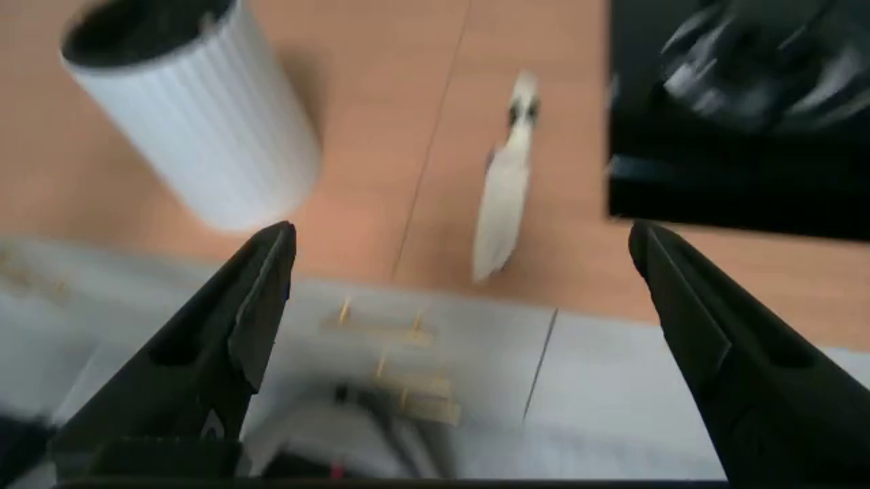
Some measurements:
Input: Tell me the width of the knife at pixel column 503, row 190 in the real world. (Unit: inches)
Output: 1.7 inches.
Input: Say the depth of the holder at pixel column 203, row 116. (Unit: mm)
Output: 361 millimetres.
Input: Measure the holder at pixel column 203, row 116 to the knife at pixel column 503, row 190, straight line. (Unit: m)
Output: 0.274 metres.
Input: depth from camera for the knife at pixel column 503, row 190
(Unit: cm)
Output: 43.6 centimetres.
